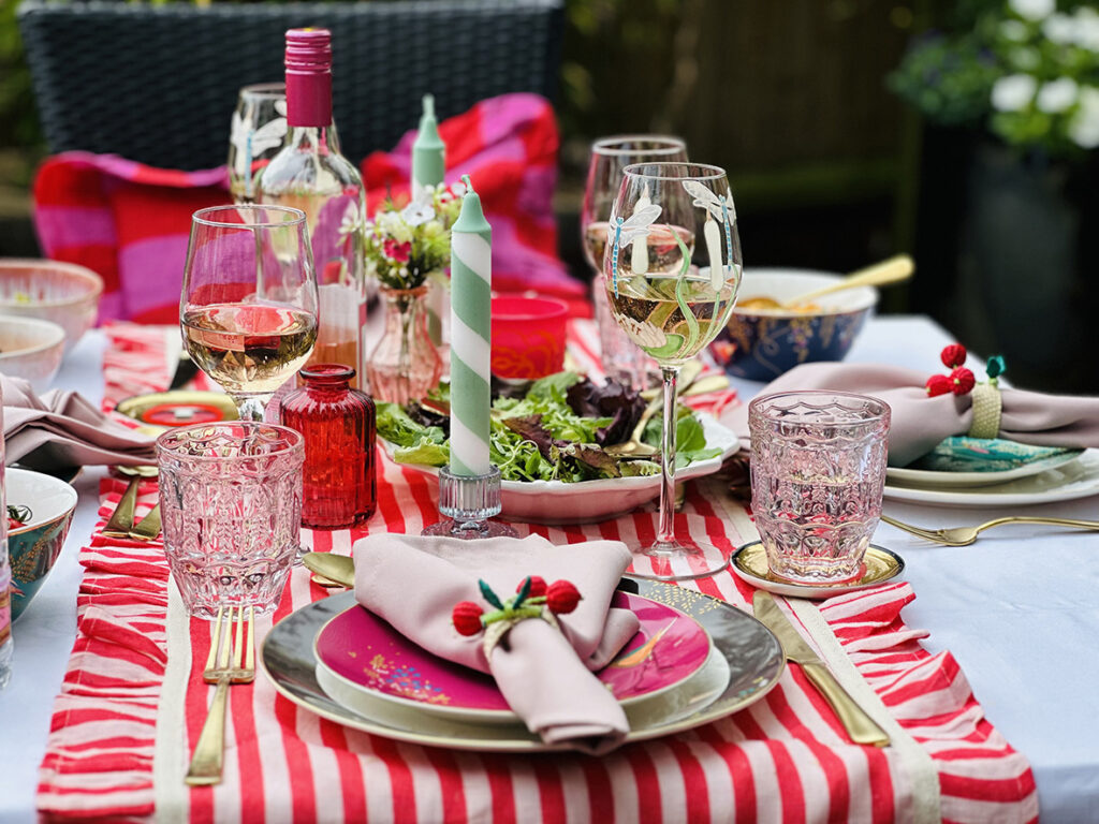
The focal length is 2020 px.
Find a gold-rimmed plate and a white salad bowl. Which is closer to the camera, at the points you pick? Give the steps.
Gold-rimmed plate: pixel (659, 716), depth: about 102.2 cm
White salad bowl: pixel (594, 491), depth: about 128.1 cm
Comparison: 102.2 < 128.1
Answer: gold-rimmed plate
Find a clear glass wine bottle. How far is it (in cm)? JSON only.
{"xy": [323, 196], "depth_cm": 152.4}
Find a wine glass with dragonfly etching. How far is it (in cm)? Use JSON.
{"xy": [673, 308], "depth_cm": 121.9}
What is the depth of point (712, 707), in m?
1.025
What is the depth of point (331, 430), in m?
1.290
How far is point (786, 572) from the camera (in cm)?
121.7
